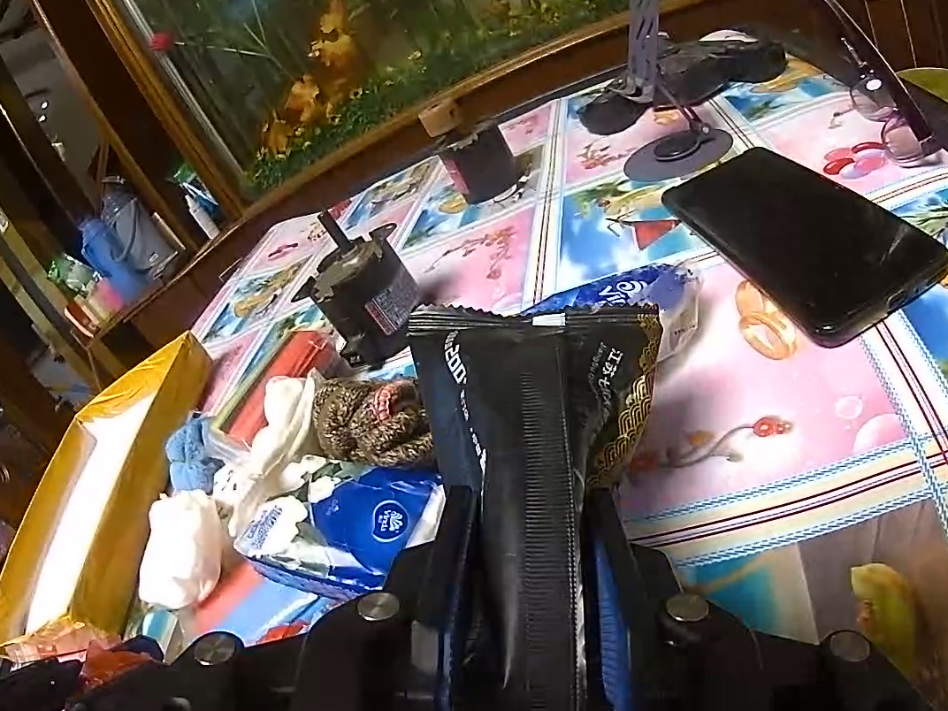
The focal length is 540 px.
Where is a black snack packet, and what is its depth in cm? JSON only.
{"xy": [532, 423], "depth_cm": 11.5}
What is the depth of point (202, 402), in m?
0.443
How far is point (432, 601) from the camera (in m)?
0.083
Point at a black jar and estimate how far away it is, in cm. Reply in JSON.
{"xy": [483, 167], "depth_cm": 44.5}
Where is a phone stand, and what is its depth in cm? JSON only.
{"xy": [674, 149], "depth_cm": 36.1}
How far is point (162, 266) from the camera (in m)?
1.554
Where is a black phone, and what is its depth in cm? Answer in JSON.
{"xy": [806, 241], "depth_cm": 21.8}
